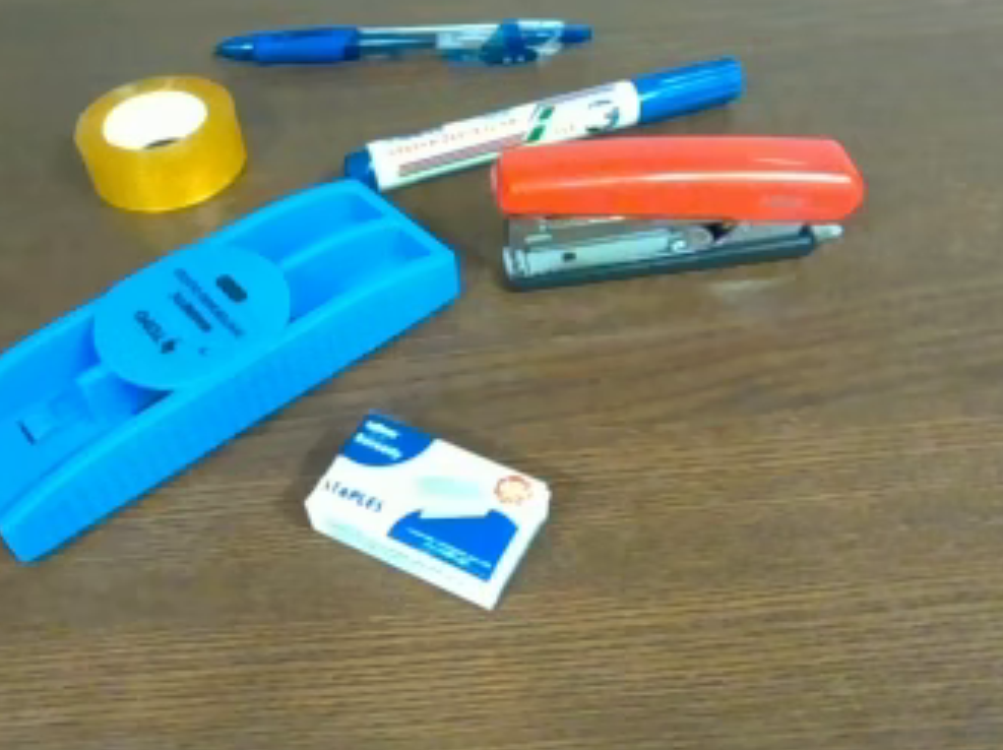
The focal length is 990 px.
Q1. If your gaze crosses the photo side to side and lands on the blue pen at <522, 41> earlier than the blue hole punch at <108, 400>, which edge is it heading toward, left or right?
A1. Left.

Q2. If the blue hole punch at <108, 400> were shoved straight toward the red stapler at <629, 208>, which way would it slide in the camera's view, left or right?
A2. Right.

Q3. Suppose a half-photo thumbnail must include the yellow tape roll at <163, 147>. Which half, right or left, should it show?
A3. Left.

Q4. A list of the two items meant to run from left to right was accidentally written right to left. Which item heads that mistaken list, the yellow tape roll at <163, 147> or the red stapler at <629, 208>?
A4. The red stapler.

